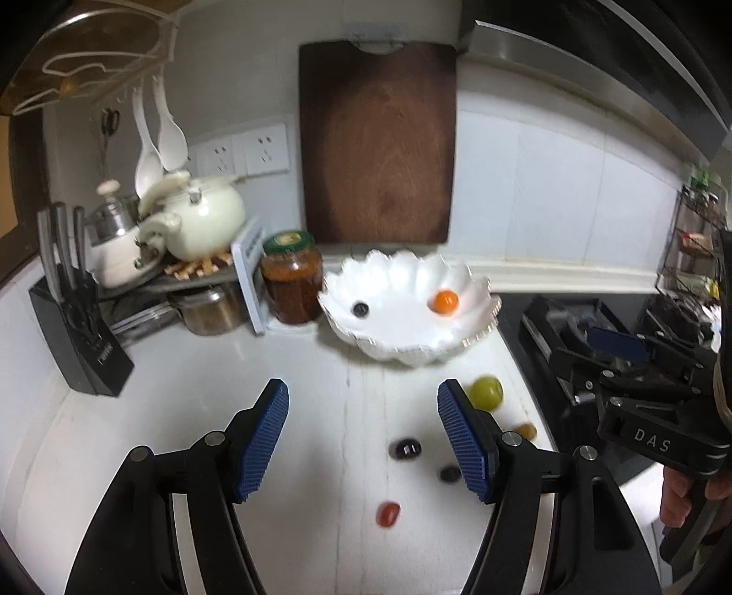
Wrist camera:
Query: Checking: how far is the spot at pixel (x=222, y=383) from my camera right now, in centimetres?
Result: I'd estimate 37.4cm.
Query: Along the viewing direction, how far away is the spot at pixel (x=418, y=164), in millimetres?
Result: Depth: 432mm.
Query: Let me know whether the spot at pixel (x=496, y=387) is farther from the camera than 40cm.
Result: No
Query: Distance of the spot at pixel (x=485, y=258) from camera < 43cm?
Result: No
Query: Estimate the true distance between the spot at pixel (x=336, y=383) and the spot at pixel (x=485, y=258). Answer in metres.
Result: Around 0.421m.
